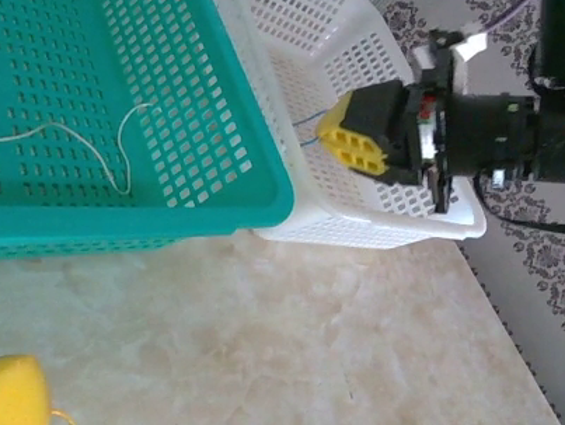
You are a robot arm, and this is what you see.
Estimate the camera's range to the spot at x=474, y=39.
It's 39.0 cm away.

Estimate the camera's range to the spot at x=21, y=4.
It's 43.4 cm away.

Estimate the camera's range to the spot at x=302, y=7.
It's 64.2 cm away.

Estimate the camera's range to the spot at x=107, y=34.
It's 46.5 cm away.

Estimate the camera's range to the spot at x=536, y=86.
It's 34.5 cm away.

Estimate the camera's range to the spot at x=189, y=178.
It's 39.7 cm away.

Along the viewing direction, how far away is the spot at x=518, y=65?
I'd say 72.5 cm.

